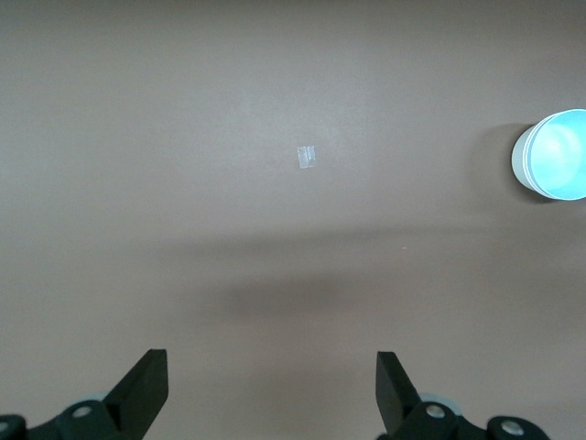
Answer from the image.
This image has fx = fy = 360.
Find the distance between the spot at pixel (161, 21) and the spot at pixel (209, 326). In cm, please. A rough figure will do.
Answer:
45 cm
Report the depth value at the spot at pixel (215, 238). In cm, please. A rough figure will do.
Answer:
53 cm
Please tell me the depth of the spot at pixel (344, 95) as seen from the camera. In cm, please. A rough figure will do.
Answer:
51 cm
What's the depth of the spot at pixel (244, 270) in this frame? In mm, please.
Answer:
535 mm
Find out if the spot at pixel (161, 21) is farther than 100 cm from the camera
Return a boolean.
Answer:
false
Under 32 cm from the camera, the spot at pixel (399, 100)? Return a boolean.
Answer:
false
